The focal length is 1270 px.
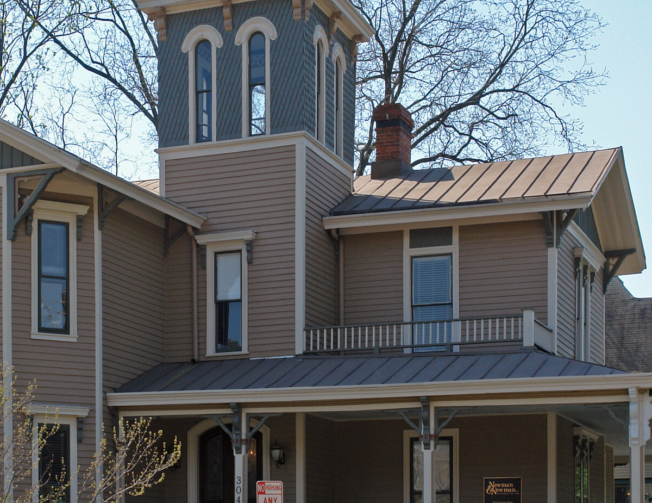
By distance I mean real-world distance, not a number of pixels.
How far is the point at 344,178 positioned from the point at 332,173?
703 millimetres

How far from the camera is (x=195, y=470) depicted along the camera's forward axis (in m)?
22.5

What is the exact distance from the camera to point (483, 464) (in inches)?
864

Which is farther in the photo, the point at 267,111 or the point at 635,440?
the point at 267,111

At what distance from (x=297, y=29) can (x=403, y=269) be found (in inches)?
191

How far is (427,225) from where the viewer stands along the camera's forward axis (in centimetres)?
2320

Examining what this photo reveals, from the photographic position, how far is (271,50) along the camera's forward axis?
77.4 feet

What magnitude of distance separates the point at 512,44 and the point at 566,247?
586 inches

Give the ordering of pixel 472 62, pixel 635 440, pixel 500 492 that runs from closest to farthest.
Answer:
pixel 635 440, pixel 500 492, pixel 472 62

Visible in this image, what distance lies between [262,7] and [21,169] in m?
6.18

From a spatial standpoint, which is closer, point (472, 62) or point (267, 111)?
point (267, 111)

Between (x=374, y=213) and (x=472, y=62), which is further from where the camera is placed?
(x=472, y=62)

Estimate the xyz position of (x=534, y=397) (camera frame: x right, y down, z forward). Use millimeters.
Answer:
(3132, 2193, 19216)

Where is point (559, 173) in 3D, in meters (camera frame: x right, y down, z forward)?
(4.33, -1.45, 23.70)

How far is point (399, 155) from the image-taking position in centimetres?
2661

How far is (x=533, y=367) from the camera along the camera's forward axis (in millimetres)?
19445

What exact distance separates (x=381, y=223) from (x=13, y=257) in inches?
272

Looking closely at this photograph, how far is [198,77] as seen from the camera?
24.1m

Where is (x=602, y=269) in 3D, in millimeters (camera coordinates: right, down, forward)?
(6095, 404, 28231)

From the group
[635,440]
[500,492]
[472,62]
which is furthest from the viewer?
[472,62]

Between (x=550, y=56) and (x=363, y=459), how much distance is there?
18211 mm

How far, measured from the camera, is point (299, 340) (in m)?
22.4

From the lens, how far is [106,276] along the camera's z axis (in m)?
21.1
